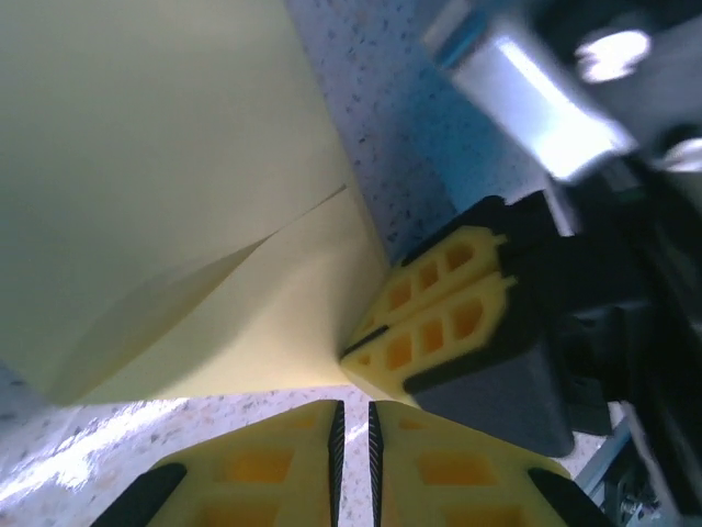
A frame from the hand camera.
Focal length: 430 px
Query: depth of point (497, 321)
Report lengths in cm. Tell me briefly.
Result: Somewhere near 9.9 centimeters.
Query: Pick the nearer of point (382, 355) and point (135, 62). Answer in a sentence.
Result: That's point (135, 62).
Query: Depth to point (63, 503), please. Report lengths in cm. Tell me briefly.
Result: Approximately 10.1 centimeters.
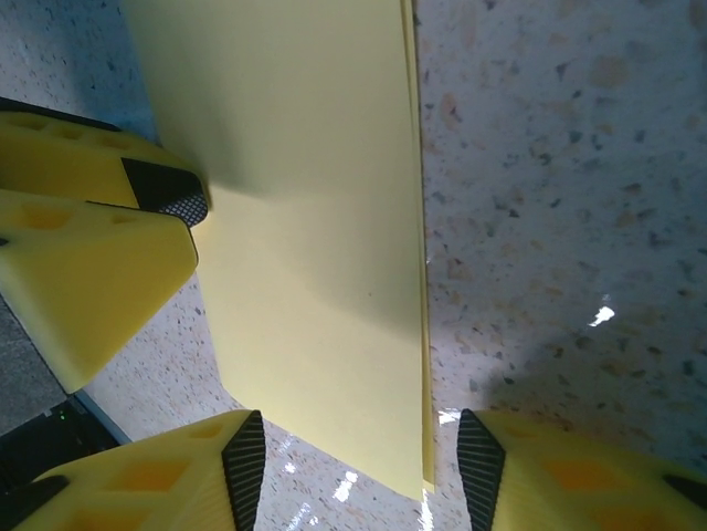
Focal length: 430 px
Query: depth of point (103, 68)
Report lengths in cm. Tell me briefly.
Result: Somewhere near 14.5 centimeters.
Query: Pick the nearer of point (33, 18) and point (683, 460). Answer in a sentence.
Result: That's point (683, 460).
Query: Depth to point (634, 466), please. Report lengths in cm. Tell me briefly.
Result: Approximately 6.4 centimeters.
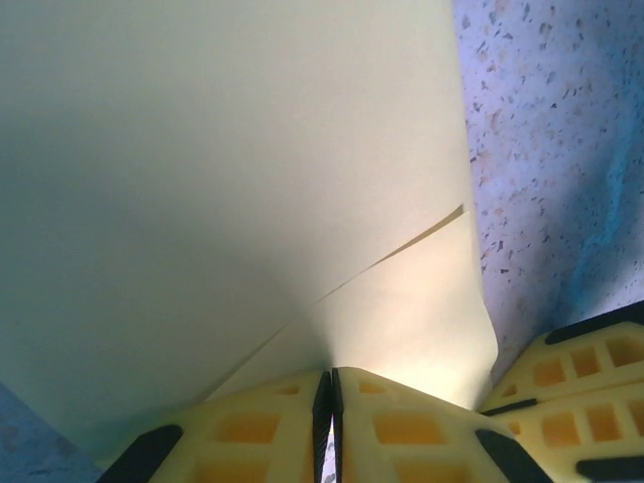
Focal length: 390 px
Query: depth of point (498, 218)
Report lengths in cm. Tell me briefly.
Result: Somewhere near 10.9 centimeters.
Query: Pick the nearer of point (432, 39) and point (415, 282). Answer in a sentence.
Result: That's point (432, 39).
Query: Depth to point (178, 418), please. Report lengths in cm. Tell me briefly.
Result: Approximately 6.5 centimeters.
